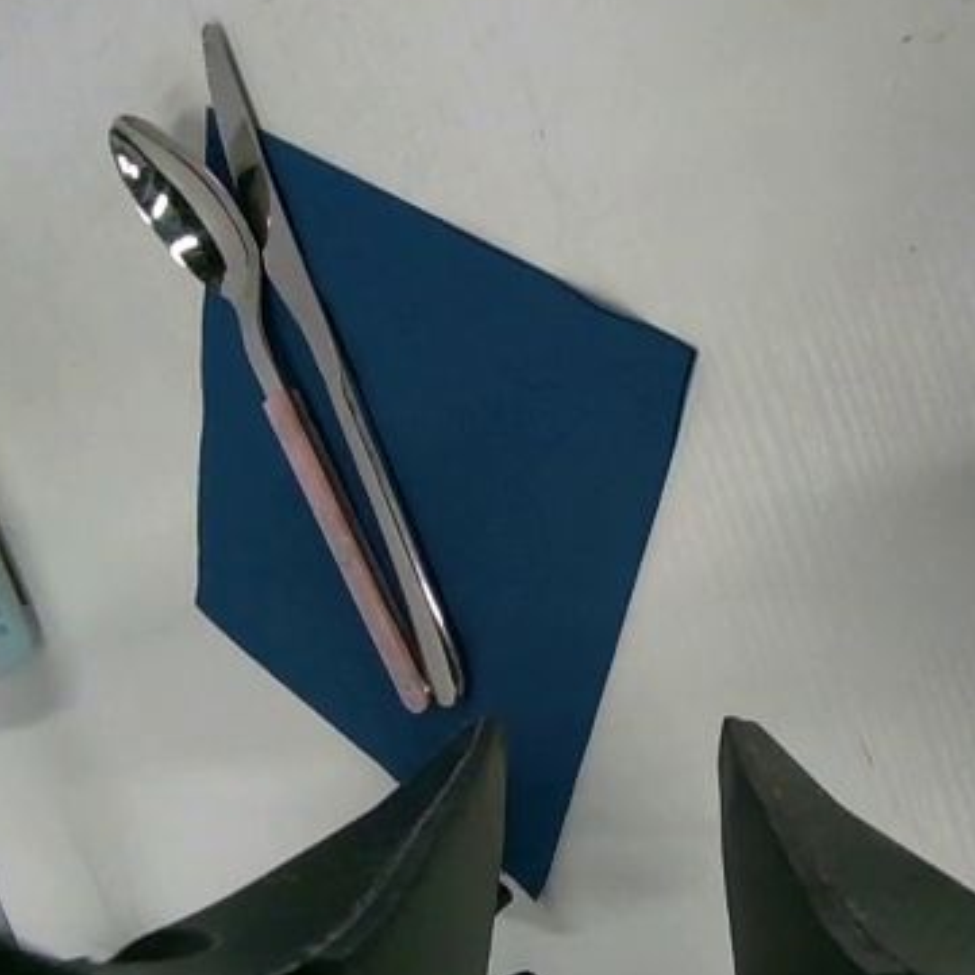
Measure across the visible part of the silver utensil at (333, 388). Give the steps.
Actual size ≈ 23.5 cm
Opposite edges: (203, 42), (453, 704)
Size in pixels = √((453 − 203)² + (704 − 42)²) = 708 px
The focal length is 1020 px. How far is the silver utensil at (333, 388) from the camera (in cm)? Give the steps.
Distance from the camera = focal length × actual size ÷ size in pixels = 1020 × 23.5 ÷ 708 = 33.9 cm
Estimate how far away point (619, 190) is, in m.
0.263
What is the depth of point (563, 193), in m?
0.273
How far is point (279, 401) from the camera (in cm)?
35.0
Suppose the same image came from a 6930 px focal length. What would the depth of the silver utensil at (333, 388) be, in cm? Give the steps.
Distance from the camera = focal length × actual size ÷ size in pixels = 6930 × 23.5 ÷ 708 = 230.0 cm
